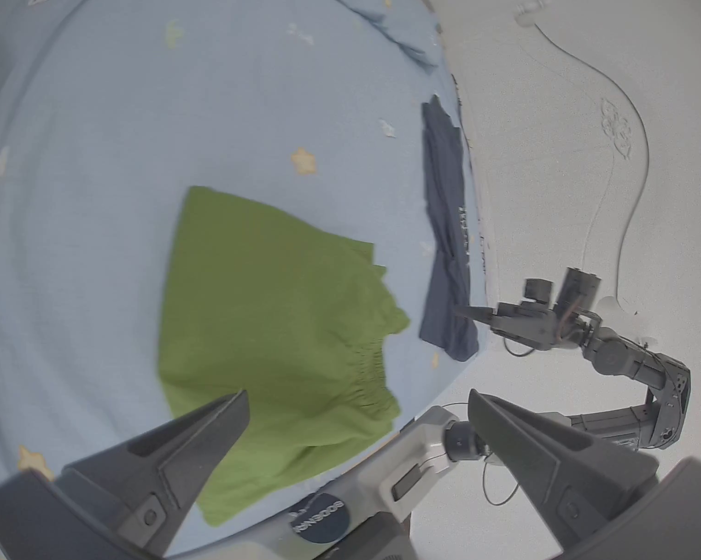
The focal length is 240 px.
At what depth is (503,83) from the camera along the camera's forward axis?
0.661 metres

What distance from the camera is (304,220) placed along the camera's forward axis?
0.274 m

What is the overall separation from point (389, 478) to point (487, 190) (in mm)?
922

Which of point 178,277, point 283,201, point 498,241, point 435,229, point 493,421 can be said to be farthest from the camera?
point 498,241

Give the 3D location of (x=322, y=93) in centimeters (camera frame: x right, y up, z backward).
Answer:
(-4.4, 27.8, -30.0)

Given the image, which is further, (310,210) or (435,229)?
(435,229)

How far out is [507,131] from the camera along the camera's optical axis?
692mm

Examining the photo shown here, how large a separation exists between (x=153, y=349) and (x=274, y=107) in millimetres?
289

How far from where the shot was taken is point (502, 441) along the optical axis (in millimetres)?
62

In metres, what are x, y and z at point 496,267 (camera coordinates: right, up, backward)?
(0.527, 0.045, -0.776)

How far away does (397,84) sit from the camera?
0.455m

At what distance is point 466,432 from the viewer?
0.390 m

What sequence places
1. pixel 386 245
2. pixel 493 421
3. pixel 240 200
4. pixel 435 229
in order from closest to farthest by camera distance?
pixel 493 421
pixel 240 200
pixel 386 245
pixel 435 229

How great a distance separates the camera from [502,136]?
71.0cm

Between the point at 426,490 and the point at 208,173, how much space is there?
1.994 ft

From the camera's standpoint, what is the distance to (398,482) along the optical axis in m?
0.328

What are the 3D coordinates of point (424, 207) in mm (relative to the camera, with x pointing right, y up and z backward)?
(160, 158, -490)

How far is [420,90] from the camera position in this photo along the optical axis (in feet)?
1.763

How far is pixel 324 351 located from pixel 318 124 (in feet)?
0.970

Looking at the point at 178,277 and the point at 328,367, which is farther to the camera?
the point at 328,367

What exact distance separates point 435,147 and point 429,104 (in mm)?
181

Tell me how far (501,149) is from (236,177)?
924mm

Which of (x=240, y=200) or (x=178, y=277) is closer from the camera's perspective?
(x=178, y=277)
